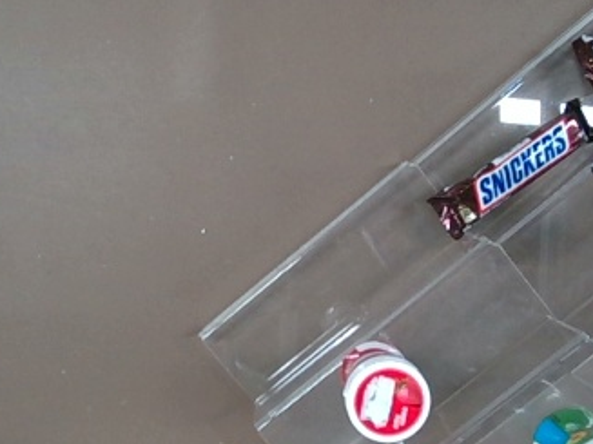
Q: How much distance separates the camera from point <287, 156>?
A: Close to 0.605 m.
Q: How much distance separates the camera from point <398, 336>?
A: Close to 0.602 m.
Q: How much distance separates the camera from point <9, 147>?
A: Close to 0.607 m.
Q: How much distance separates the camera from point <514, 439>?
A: Close to 0.488 m.
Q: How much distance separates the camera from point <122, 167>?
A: Close to 0.606 m.
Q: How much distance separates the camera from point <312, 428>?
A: Close to 0.574 m.
